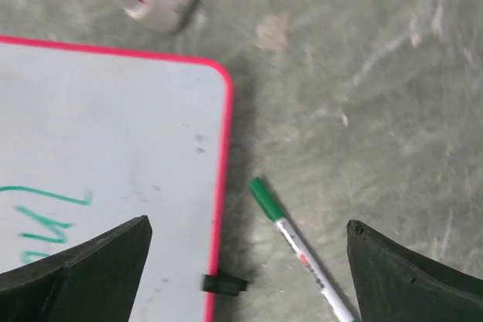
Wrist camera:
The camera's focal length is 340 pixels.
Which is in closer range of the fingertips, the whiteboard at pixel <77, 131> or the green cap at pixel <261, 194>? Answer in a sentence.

When the whiteboard at pixel <77, 131> and the green cap at pixel <261, 194> are compared by distance to the fingertips, the closer is the green cap.

